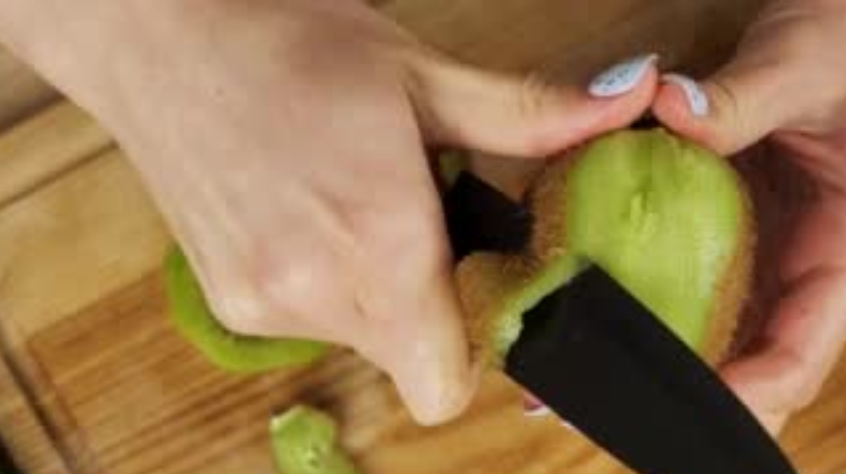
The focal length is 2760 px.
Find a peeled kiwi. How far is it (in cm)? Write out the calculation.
Pixel: (626, 238)
Edge pixels: (456, 275), (754, 214)
Span in pixels = √((754 - 456)² + (275 - 214)²) = 304 px
Physical span ≈ 7.4 cm
Depth = focal length · physical span / span in pixels = 2760 · 7.4 / 304 = 67.2 cm
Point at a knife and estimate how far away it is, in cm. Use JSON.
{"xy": [639, 390], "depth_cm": 67.5}
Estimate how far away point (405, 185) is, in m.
0.68
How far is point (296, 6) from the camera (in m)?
0.70
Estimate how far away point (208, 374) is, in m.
0.77
